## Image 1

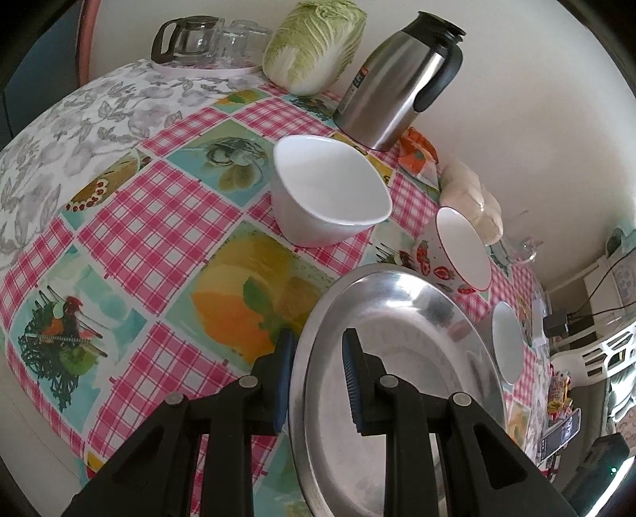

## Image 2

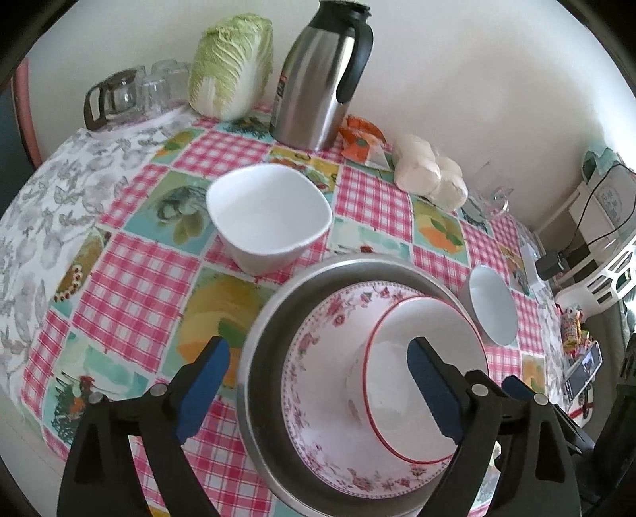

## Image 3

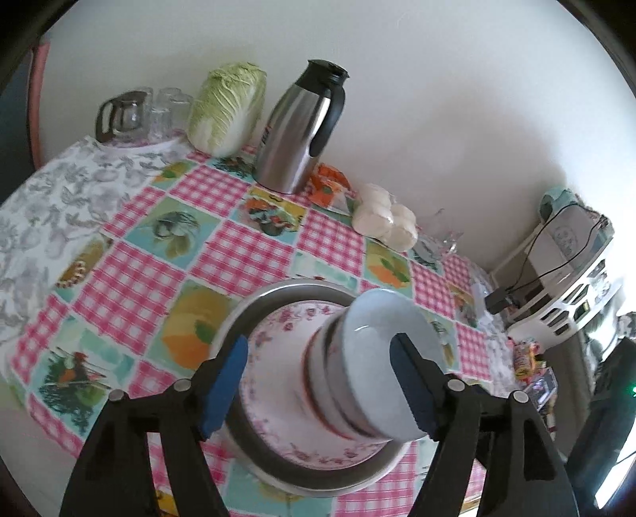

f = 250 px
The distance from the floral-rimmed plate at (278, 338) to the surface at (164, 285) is 16 cm.
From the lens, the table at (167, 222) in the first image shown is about 18 cm away.
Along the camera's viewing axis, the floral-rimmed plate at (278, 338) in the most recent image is 25 cm out.
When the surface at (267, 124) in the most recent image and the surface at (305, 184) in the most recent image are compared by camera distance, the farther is the surface at (305, 184) in the most recent image.
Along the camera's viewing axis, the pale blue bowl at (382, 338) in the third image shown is 17 cm out.
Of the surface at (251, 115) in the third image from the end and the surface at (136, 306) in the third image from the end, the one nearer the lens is the surface at (136, 306) in the third image from the end.
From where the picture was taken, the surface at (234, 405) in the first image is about 7 cm away.
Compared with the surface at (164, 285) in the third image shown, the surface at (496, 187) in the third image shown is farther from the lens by 29 cm.
